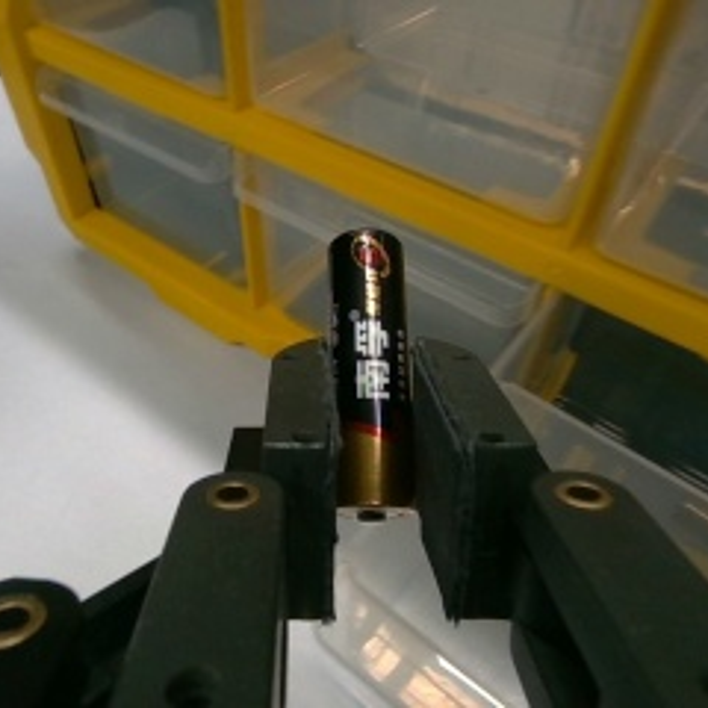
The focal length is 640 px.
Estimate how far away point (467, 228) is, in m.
0.183
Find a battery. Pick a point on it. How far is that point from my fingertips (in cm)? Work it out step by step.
Where the fingertips would meet: pixel (368, 391), depth ≈ 11.2 cm
Battery: pixel (367, 343), depth ≈ 9.1 cm
Forward = object depth − fingertip depth = 9.1 − 11.2 = -2.1 cm
Right of the fingertips ≈ -0.2 cm
Down from the fingertips ≈ -0.8 cm
Straight-line distance = √(forward² + right² + down²) = √((-2.1)² + (-0.2)² + (-0.8)²) = 2.3 cm
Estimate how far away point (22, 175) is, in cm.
40.9
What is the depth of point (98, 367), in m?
0.301
